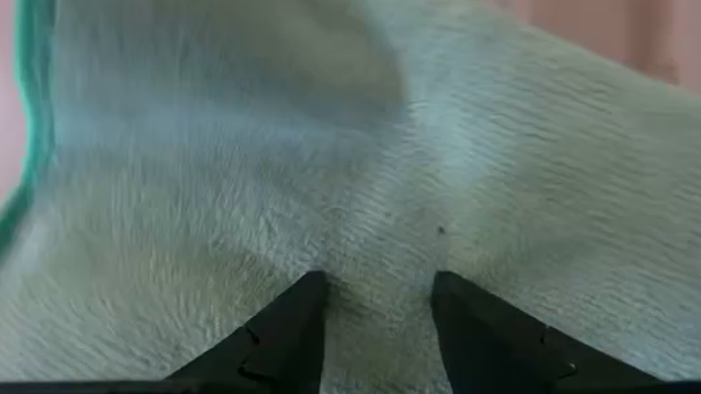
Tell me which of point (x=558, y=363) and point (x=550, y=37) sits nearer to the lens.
point (x=558, y=363)
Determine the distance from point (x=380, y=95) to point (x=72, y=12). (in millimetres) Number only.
101
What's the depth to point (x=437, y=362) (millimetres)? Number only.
110
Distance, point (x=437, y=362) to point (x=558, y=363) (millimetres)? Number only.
52
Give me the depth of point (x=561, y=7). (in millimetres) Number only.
137
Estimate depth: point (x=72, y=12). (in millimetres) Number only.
138
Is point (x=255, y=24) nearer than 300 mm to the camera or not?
yes
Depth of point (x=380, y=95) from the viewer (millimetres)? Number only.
129
